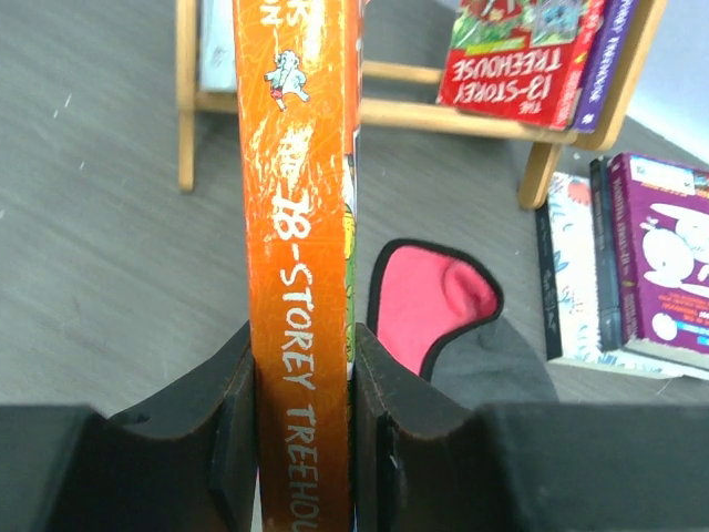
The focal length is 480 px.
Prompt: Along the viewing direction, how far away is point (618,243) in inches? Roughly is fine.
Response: 18 inches

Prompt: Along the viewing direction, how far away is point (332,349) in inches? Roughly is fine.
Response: 4 inches

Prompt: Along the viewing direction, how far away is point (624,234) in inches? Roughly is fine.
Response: 18 inches

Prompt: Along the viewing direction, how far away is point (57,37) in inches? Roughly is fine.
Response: 16 inches

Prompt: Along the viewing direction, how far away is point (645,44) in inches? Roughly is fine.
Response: 15 inches

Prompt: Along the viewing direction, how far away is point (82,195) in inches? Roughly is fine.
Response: 15 inches

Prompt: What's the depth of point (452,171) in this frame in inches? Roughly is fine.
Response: 20 inches

